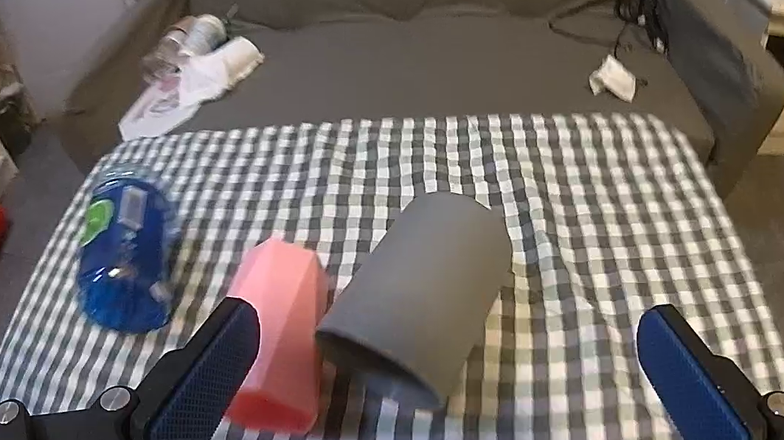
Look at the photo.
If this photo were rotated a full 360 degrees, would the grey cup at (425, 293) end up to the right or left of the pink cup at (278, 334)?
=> right
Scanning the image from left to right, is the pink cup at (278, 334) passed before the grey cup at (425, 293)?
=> yes
